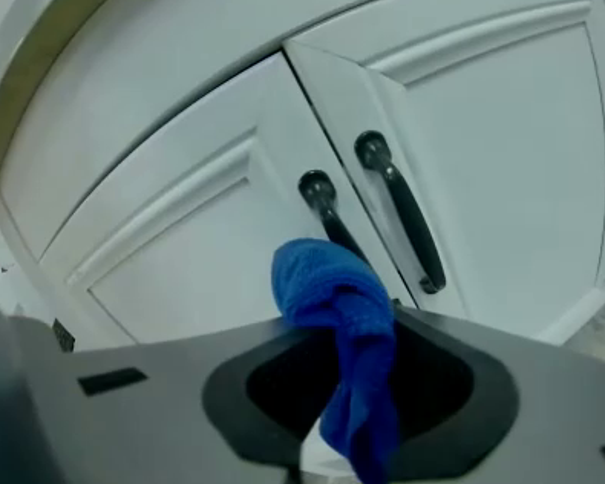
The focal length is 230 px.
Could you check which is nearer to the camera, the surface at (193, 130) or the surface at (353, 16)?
The surface at (353, 16).
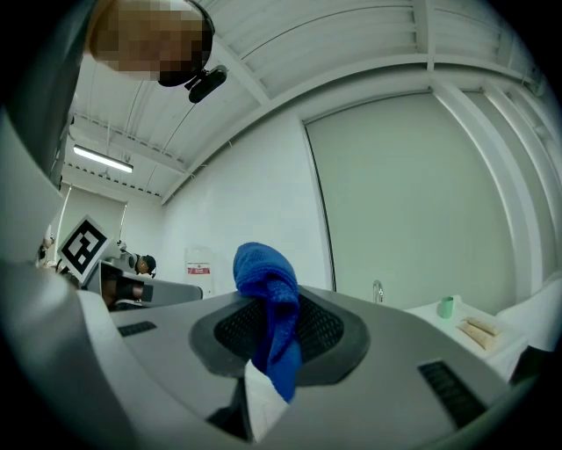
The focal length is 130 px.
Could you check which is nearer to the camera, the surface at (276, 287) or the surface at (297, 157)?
The surface at (276, 287).
